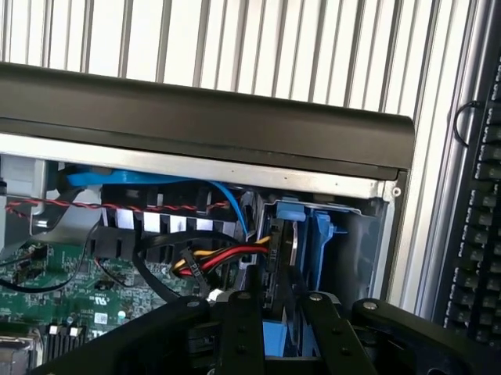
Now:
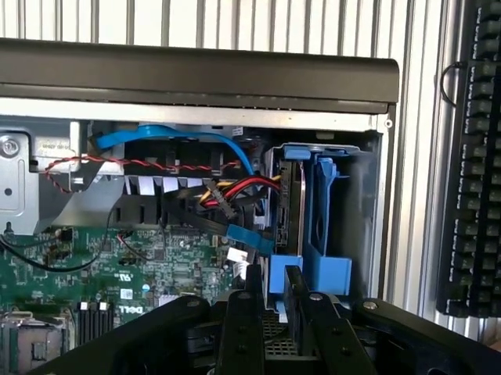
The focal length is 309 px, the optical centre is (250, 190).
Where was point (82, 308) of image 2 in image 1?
[51, 332]
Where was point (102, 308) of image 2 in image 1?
[72, 333]
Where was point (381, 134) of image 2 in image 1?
[387, 202]
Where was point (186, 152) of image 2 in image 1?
[171, 188]
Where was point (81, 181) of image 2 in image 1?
[44, 224]
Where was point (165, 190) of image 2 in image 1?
[145, 227]
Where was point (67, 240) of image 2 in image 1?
[41, 257]
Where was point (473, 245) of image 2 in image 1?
[471, 298]
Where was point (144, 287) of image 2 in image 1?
[120, 313]
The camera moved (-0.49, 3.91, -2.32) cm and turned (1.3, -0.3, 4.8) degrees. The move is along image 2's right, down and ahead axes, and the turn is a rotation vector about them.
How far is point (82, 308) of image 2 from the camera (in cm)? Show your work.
In image 1: (51, 332)
Lens distortion: small
Corrected for the turn = (51, 332) rotated by (-1.3, 0.3, -4.8) degrees = (64, 356)
Disparity in y = 356 - 308 = 48 px
Pixels from centre = 356 - 190 = 166 px
Depth = (focal length * move down - pixels from centre * move ahead) / disparity = (309 * 3.91 - 166 * (-2.32)) / 48 = (1208.19 - (-385.12)) / 48 = 1593.31 / 48 = 33.2 cm
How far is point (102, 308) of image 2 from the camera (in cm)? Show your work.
In image 1: (72, 333)
Lens distortion: small
Corrected for the turn = (72, 333) rotated by (-1.3, 0.3, -4.8) degrees = (85, 356)
Disparity in y = 356 - 308 = 48 px
Pixels from centre = 356 - 190 = 166 px
Depth = (focal length * move down - pixels from centre * move ahead) / disparity = (309 * 3.91 - 166 * (-2.32)) / 48 = (1208.19 - (-385.12)) / 48 = 1593.31 / 48 = 33.2 cm
